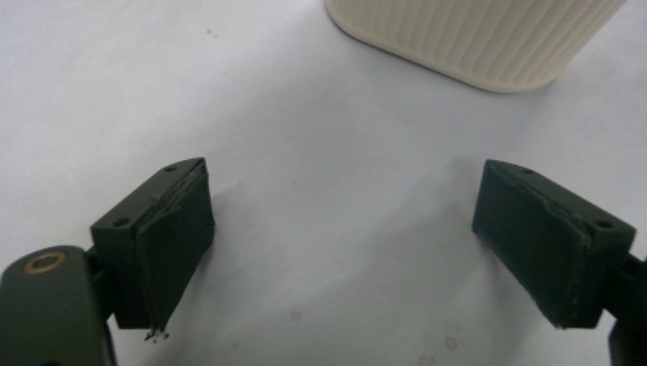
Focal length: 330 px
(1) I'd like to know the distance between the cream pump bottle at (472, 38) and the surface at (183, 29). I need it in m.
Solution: 0.112
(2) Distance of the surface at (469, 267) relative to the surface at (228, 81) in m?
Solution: 0.105
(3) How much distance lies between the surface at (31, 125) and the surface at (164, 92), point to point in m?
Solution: 0.046
